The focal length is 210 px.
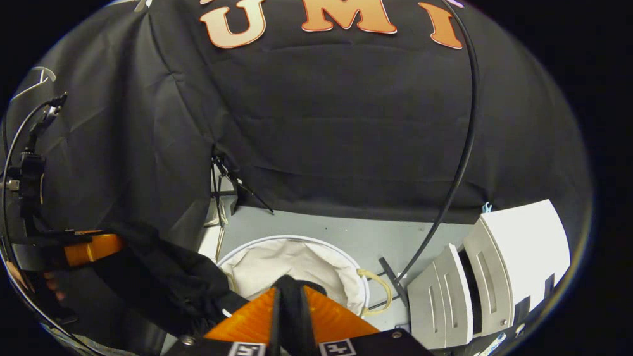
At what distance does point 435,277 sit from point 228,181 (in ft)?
3.474

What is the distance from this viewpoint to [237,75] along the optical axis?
0.690 metres

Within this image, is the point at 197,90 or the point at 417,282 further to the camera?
the point at 197,90

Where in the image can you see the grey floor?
(344,239)

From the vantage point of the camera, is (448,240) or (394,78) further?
(448,240)

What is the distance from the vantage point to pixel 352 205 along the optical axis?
100.6 centimetres

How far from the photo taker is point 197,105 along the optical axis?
2.401 ft

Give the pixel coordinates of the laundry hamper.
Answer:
[256,249]

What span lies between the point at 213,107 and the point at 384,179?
2.789ft

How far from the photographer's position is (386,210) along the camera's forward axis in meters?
0.987

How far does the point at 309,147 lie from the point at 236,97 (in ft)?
1.318

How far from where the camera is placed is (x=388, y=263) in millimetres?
791

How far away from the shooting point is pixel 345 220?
40.46 inches

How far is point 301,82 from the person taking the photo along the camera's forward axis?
687 mm

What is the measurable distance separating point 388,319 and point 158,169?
4.022ft

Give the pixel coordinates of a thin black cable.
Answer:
(466, 150)

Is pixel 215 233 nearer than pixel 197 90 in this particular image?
No

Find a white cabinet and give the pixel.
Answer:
(515, 254)

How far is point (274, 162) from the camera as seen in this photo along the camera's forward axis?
0.941m

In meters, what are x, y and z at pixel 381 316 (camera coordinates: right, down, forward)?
(0.280, 0.579, 0.573)

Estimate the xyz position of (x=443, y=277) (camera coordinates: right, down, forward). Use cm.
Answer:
(38.4, 30.2, 43.2)
